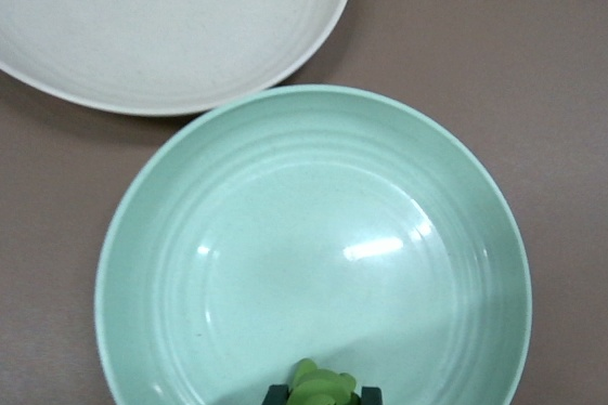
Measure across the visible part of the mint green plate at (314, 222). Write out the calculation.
Real size ≈ 19.5 cm
Edges: (99, 266), (528, 272)
Apparent size = sqrt((528 - 99)^2 + (272 - 266)^2) = 429 px
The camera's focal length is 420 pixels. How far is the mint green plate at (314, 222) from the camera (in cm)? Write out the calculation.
Depth = focal length * real size / apparent size = 420 * 19.5 / 429 = 19.1 cm
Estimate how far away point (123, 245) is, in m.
0.17
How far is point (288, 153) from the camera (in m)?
0.21
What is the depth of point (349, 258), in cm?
21.4
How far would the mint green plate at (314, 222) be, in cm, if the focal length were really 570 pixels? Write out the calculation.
Depth = focal length * real size / apparent size = 570 * 19.5 / 429 = 25.9 cm
